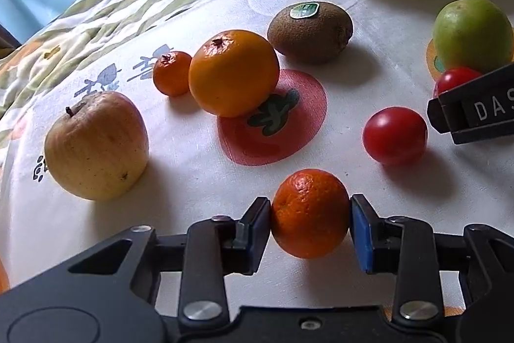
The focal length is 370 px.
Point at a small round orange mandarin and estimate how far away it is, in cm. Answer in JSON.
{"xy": [309, 214], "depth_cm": 13.7}
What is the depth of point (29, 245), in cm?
20.7
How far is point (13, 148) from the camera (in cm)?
29.2
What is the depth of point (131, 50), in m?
0.363
